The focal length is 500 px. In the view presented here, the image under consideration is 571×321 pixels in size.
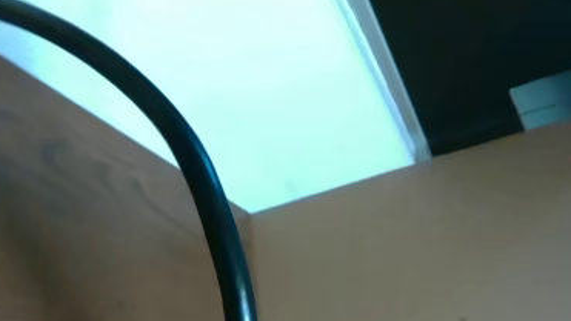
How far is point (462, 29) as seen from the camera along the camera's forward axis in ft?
2.735

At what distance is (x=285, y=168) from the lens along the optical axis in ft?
2.962

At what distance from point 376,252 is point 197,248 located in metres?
0.332

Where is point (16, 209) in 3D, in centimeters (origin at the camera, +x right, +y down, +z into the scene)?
(-28.1, 5.1, 49.4)

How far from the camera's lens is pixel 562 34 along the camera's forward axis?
882 mm

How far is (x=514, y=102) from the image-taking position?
38.11 inches

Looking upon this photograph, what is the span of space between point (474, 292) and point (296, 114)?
421 mm

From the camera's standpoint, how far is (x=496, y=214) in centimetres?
87.4

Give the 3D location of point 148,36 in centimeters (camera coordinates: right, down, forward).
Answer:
(-15.4, -13.9, 55.5)

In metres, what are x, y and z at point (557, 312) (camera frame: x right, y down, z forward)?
(0.411, 0.232, 0.784)

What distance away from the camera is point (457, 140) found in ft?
3.184

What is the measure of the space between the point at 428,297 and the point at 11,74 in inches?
28.44

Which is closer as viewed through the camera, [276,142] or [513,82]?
[276,142]

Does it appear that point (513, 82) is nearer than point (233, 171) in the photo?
No

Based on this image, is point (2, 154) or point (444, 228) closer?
point (2, 154)

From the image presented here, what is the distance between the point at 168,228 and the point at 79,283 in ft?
0.722

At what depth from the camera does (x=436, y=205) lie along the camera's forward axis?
922 millimetres

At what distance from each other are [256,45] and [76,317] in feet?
1.228

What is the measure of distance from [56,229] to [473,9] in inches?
26.55

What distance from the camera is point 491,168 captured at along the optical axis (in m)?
0.906

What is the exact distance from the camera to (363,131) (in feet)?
2.706

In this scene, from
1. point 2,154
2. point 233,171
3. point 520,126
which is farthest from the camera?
point 520,126

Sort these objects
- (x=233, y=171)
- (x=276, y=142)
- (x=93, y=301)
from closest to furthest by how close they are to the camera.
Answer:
(x=93, y=301), (x=276, y=142), (x=233, y=171)
